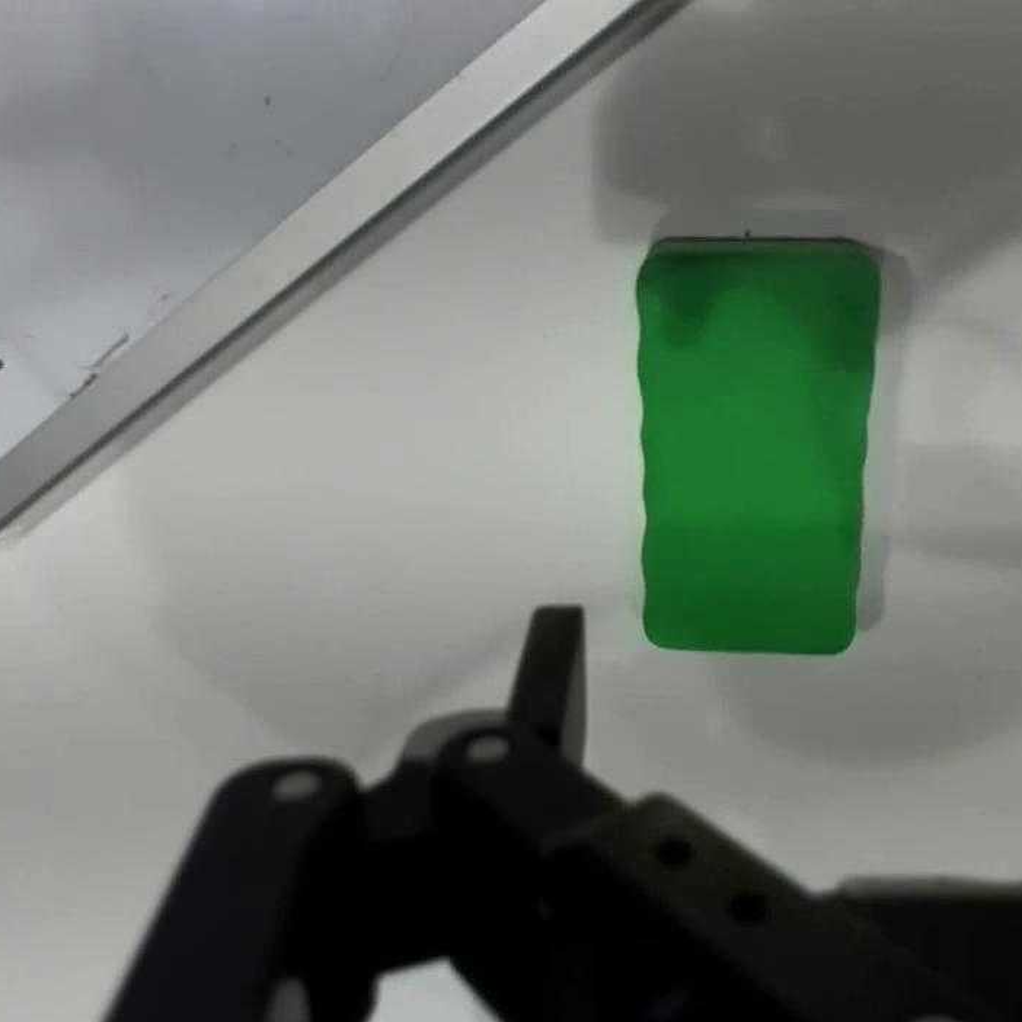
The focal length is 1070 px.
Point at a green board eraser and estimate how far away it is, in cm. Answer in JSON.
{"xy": [759, 307], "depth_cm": 24.0}
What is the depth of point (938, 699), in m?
0.304
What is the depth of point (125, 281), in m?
0.265
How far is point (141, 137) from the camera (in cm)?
25.1
